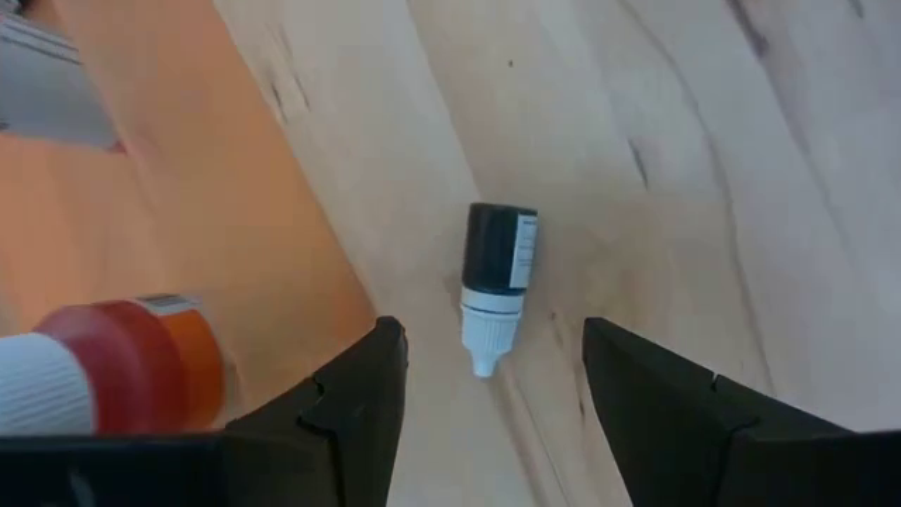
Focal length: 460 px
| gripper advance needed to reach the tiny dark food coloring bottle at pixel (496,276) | 0.018 m |
